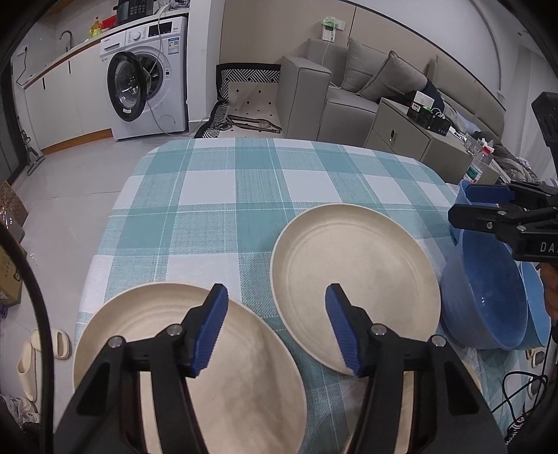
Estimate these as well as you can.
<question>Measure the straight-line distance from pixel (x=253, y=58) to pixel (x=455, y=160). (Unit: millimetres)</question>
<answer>1644 millimeters</answer>
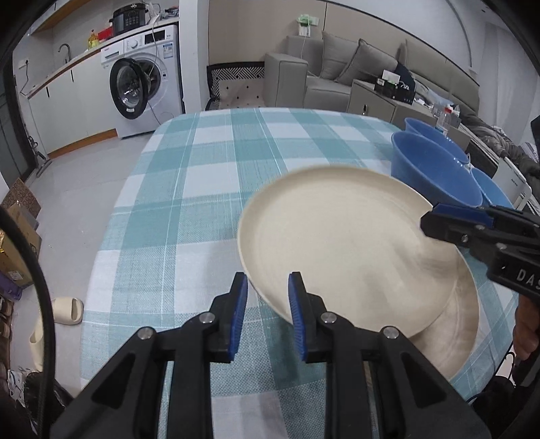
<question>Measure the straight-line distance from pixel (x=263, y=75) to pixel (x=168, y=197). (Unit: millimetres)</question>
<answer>1924 millimeters</answer>
